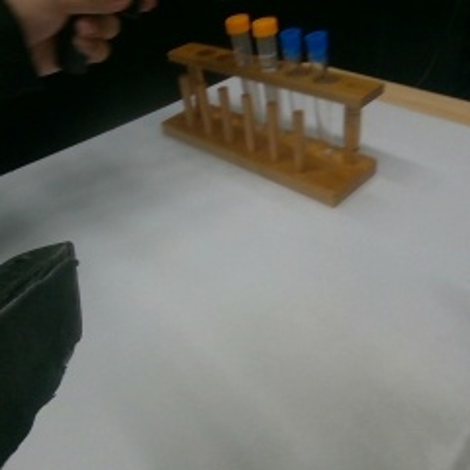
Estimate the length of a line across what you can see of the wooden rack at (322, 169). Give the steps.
Real size: about 9.7 cm
Opposite edges: (260, 172), (281, 65)
Size in pixels = sqrt((281 - 260)^2 + (172 - 65)^2) = 109 px
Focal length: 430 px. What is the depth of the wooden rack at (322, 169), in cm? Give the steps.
Depth = focal length * real size / size in pixels = 430 * 9.7 / 109 = 38.3 cm
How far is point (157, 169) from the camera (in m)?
0.439
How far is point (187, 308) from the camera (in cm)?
29.4
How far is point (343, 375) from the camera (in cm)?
24.4
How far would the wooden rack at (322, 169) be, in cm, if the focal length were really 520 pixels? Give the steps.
Depth = focal length * real size / size in pixels = 520 * 9.7 / 109 = 46.3 cm
